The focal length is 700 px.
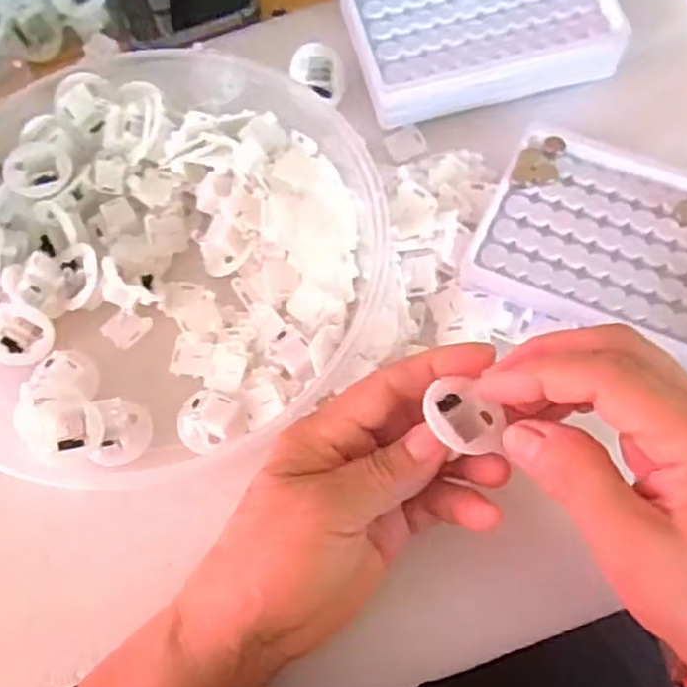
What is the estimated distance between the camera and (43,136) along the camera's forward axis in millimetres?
382

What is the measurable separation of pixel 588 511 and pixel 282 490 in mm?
107

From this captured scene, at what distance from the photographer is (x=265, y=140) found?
37.7 centimetres

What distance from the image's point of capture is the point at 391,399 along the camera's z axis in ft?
0.893

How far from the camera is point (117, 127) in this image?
0.364m

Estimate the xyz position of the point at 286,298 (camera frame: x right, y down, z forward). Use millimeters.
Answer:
(-28, -20, 350)

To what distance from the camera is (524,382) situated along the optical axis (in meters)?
0.243

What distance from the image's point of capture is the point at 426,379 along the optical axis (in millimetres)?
271

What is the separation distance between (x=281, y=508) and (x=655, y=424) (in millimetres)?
129

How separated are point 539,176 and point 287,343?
15.1 centimetres

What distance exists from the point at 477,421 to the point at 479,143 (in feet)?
0.624

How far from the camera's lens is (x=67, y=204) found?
0.368 m

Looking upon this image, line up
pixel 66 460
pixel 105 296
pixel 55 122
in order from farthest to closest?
pixel 55 122 > pixel 105 296 > pixel 66 460

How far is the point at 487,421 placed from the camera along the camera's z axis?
269 mm

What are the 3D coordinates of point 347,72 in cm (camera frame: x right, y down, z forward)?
(0.2, -14.6, 42.0)

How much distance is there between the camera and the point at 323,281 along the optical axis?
0.345 meters

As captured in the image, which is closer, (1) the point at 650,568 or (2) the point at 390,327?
(1) the point at 650,568

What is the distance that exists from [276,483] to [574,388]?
0.110 m

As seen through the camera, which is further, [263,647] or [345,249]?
[345,249]

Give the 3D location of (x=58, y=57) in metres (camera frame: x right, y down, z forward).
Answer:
(-0.171, -0.168, 0.452)

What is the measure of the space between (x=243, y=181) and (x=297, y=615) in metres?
0.214

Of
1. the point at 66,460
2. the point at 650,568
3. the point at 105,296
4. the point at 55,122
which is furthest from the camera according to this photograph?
the point at 55,122

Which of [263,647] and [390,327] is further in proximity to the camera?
[390,327]
